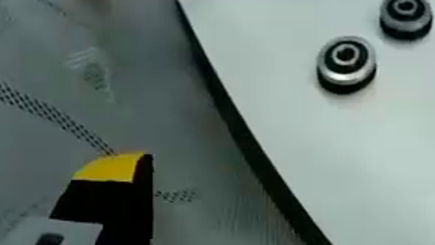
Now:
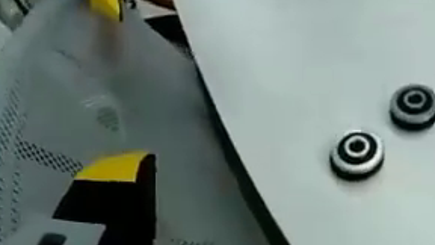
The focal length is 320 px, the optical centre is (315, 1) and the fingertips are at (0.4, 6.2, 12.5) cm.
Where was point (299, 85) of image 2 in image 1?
[283, 3]
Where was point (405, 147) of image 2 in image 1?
[397, 56]
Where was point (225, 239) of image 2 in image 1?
[212, 184]
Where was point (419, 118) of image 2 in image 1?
[411, 26]
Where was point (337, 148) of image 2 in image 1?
[324, 58]
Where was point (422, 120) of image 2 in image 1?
[414, 28]
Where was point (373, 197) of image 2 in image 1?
[366, 109]
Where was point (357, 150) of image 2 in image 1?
[346, 59]
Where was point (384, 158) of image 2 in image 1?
[376, 67]
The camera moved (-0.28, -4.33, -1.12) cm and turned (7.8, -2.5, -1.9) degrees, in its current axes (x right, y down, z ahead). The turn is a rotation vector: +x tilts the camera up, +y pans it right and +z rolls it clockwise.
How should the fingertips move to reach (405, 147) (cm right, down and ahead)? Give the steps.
Same point in image 1: (397, 56)
Lens distortion: too large to triangulate
Estimated depth ≈ 23.9 cm
Right of the camera ≈ 7.4 cm
Down from the camera ≈ 12.1 cm
Offset = (right, down, depth) − fingertips = (7.4, 12.1, 23.9) − (0.4, 6.2, 12.5) = (7.0, 5.9, 11.4) cm
Would the fingertips close on that exact spot? no
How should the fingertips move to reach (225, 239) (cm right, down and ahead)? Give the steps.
Same point in image 1: (212, 184)
Lens distortion: too large to triangulate
Estimated depth ≈ 18.0 cm
Right of the camera ≈ -6.6 cm
Down from the camera ≈ 17.4 cm
Offset = (right, down, depth) − fingertips = (-6.6, 17.4, 18.0) − (0.4, 6.2, 12.5) = (-7.0, 11.2, 5.5) cm
Would the fingertips close on that exact spot? no
